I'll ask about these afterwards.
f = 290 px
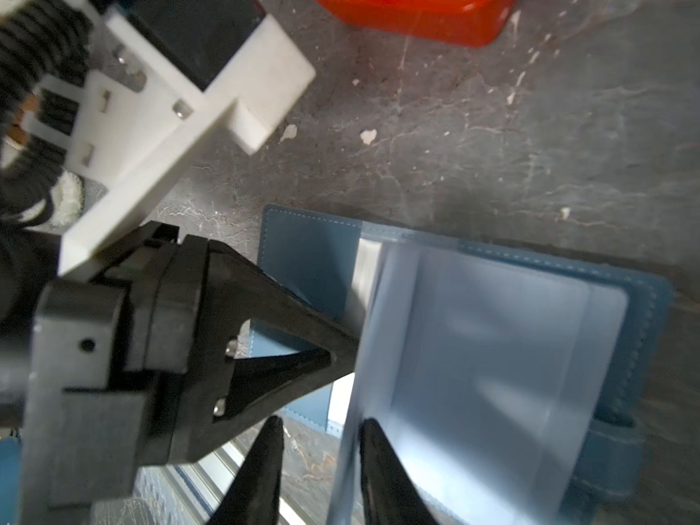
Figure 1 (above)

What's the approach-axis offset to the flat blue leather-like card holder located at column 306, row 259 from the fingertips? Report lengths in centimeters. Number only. 7.7
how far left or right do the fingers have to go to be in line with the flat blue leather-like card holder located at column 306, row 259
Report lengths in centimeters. left 0.6
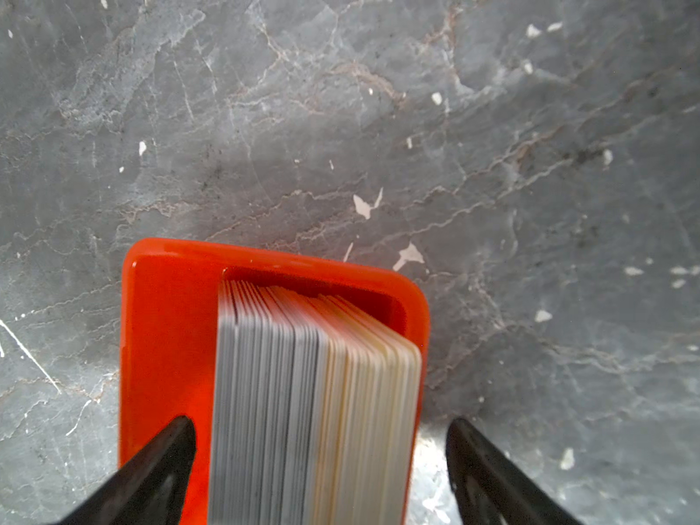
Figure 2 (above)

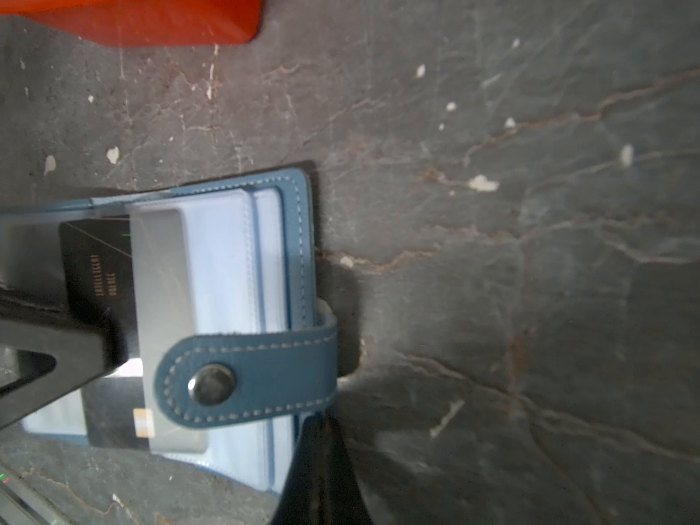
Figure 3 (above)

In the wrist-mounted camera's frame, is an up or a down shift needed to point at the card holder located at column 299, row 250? up
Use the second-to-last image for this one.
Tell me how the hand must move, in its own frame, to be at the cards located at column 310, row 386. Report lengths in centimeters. left 0.2; up 2.8; back 0.9
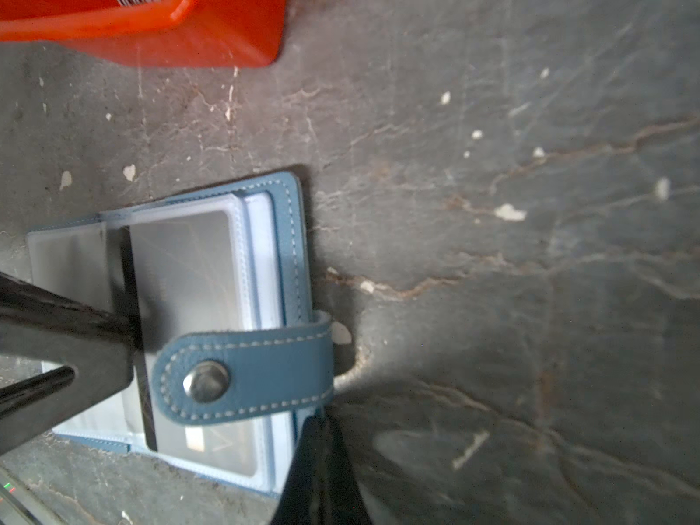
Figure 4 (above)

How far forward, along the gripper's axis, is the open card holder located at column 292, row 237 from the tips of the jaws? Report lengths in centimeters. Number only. 2.0
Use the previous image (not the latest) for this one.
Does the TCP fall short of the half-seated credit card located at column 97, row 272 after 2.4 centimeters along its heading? yes
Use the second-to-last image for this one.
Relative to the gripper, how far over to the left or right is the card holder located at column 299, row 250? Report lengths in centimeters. left 0.6
